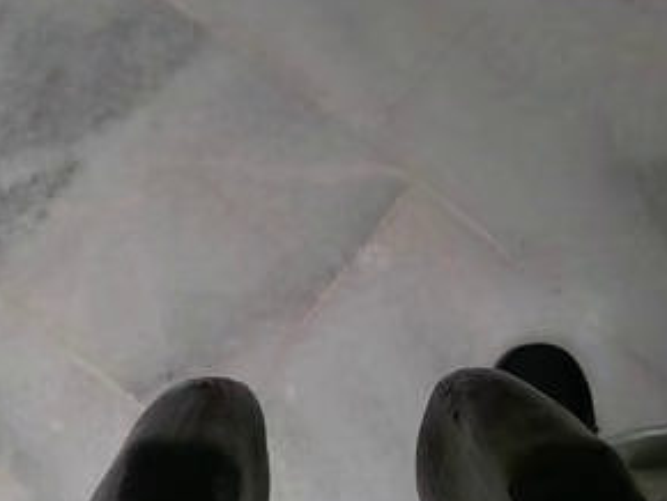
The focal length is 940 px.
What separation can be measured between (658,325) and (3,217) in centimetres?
47.8

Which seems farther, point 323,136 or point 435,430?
point 323,136

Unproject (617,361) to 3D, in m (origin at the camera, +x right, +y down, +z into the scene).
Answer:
(0.192, 0.077, 0.639)

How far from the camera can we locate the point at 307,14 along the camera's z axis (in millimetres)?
682

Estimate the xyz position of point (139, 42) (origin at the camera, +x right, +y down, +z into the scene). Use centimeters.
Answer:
(-14.4, -15.2, 69.4)

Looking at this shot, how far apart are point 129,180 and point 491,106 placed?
0.263 metres

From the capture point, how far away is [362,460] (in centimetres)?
64.9

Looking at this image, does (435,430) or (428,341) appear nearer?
(435,430)

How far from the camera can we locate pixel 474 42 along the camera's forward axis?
66.8cm

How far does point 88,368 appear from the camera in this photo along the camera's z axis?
0.679 meters

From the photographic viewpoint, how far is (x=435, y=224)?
2.164 ft

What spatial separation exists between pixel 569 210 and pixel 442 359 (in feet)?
0.437

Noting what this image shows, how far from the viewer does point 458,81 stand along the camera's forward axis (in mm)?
667

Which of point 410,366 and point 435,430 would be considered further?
point 410,366

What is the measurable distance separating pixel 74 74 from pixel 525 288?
0.364 m

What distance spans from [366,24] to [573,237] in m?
0.208

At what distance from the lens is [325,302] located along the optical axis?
2.175 ft

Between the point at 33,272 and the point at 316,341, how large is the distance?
221 mm

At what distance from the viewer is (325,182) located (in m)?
0.671

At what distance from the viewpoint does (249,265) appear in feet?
2.205

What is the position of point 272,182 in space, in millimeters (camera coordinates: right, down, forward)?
(-45, -47, 675)
